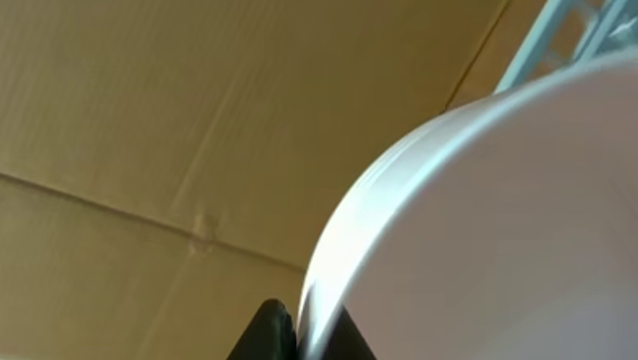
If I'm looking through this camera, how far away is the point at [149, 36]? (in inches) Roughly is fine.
Roughly 18 in from the viewpoint.
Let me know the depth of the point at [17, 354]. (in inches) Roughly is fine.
Estimated at 22 in.
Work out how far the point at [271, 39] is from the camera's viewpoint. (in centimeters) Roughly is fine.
I'd say 48 cm.
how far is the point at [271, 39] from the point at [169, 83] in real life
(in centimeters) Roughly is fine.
About 10 cm apart.
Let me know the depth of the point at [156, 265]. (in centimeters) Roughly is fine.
About 55 cm from the camera.
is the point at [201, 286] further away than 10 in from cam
yep
